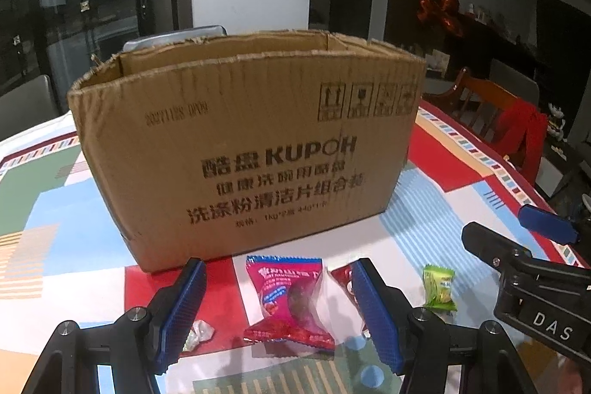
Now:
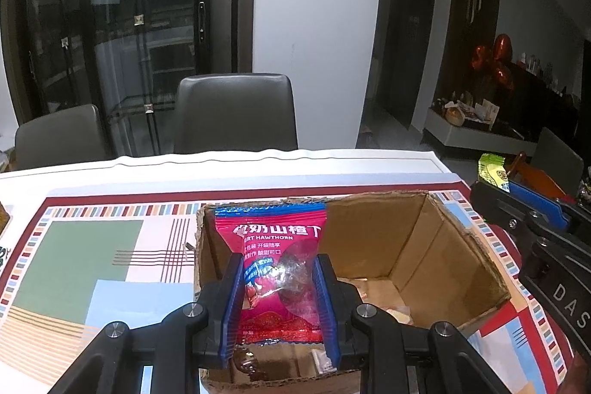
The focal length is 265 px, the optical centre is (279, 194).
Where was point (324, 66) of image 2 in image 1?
[263, 24]
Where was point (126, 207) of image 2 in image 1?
[72, 139]
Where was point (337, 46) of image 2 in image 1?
[273, 4]
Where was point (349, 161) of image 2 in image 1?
hidden
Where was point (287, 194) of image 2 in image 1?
hidden
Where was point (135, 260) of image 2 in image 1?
[74, 170]
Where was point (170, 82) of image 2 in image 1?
hidden
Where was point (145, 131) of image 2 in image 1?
hidden
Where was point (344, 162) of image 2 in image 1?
hidden
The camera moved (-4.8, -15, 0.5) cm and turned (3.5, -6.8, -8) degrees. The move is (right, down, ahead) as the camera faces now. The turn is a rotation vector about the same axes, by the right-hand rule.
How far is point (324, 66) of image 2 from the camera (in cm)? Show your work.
In image 1: (263, 24)
Lens distortion: too large to triangulate
Depth by eye ≈ 115.5 cm
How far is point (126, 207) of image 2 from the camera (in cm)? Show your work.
In image 1: (72, 139)
Lens distortion: too large to triangulate
Depth by eye ≈ 42.1 cm
